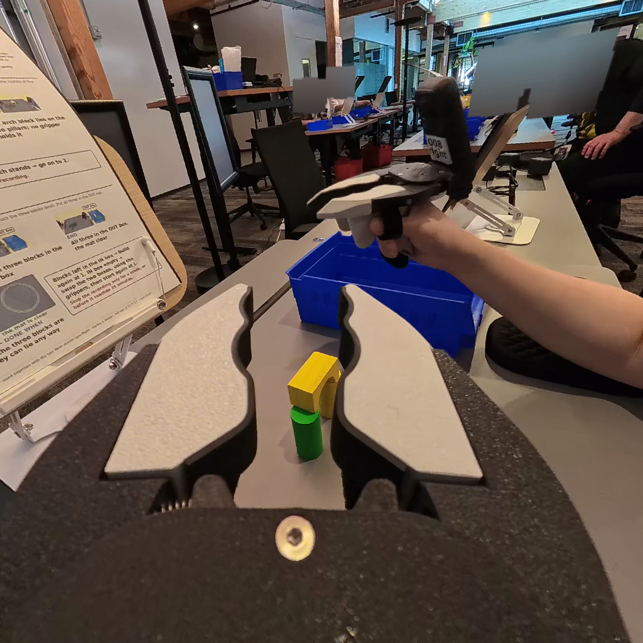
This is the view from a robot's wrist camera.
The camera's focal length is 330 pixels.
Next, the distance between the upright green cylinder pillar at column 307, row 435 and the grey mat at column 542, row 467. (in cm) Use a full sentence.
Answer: The vector from the upright green cylinder pillar at column 307, row 435 to the grey mat at column 542, row 467 has a length of 30.3 centimetres.
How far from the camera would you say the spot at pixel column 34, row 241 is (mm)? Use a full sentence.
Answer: Looking through the camera, the spot at pixel column 34, row 241 is about 312 millimetres away.
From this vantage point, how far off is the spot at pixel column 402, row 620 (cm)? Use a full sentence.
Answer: In this image, the depth of the spot at pixel column 402, row 620 is roughly 4.4 centimetres.
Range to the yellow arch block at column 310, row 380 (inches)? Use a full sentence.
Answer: From where the picture was taken, the yellow arch block at column 310, row 380 is about 13.6 inches away.
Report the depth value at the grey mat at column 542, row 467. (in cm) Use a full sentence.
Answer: Relative to the camera, the grey mat at column 542, row 467 sits at a depth of 6.9 centimetres.
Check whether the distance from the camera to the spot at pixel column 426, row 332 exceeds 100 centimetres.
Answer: Nope
